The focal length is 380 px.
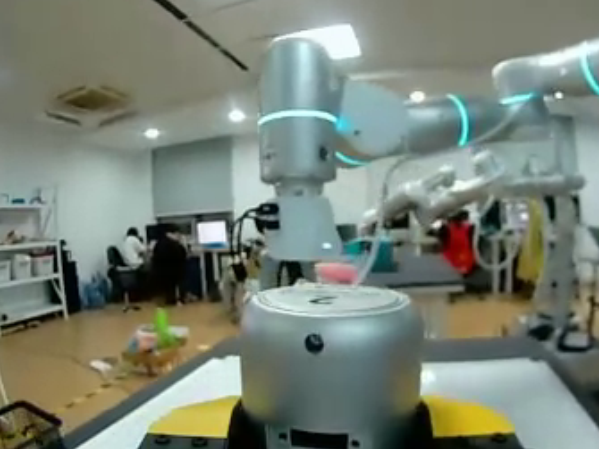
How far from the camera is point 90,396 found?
80.00 inches

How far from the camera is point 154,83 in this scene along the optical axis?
3678mm

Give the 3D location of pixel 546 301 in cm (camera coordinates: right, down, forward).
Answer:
(141.9, 44.3, 182.8)

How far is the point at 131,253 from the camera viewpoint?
5.07 meters

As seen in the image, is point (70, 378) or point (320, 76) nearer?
point (320, 76)

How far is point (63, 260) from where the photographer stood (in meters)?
4.40

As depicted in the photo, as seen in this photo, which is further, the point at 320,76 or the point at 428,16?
the point at 428,16

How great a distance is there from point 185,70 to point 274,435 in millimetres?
3938

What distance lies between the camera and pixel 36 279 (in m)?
3.81

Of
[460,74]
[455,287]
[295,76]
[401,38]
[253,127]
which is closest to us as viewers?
[295,76]

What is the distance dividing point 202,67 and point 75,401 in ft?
10.21

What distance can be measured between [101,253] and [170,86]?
2.70 metres

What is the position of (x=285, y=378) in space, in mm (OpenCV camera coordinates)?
(-4, 36, 85)

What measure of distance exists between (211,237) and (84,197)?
2.01 m

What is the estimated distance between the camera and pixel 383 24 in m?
2.79

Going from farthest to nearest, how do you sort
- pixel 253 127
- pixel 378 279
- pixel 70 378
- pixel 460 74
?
1. pixel 253 127
2. pixel 460 74
3. pixel 70 378
4. pixel 378 279

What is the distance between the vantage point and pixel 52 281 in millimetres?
4214

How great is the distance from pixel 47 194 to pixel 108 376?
3.15 m

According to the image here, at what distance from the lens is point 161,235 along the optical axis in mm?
5273

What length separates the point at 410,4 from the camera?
2.47m

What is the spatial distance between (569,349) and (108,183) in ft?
19.07

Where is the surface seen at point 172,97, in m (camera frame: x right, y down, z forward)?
(-1.519, -1.493, 4.134)

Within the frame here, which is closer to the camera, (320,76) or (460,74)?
(320,76)
